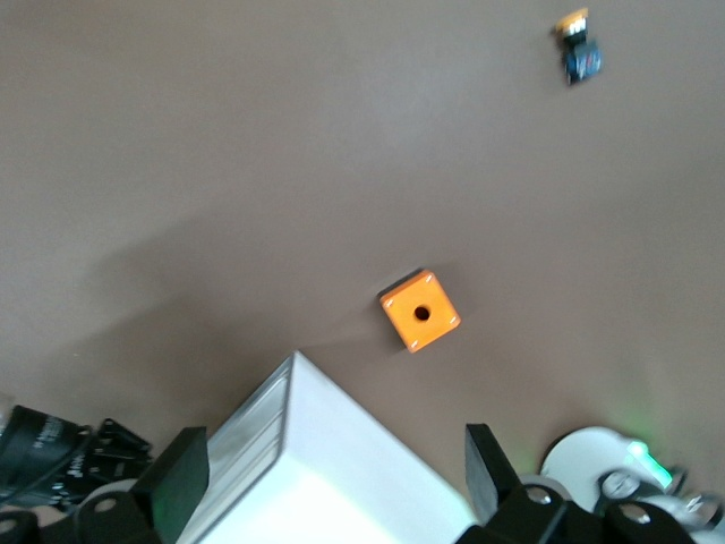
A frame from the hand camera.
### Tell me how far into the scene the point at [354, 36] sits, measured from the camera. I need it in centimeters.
~55.6 cm

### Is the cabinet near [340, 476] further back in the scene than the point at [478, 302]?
No

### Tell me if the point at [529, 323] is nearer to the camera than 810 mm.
Yes

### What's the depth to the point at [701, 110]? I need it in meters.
~0.605 m

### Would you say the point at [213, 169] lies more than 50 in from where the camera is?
No

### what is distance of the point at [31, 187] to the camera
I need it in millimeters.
~552 mm

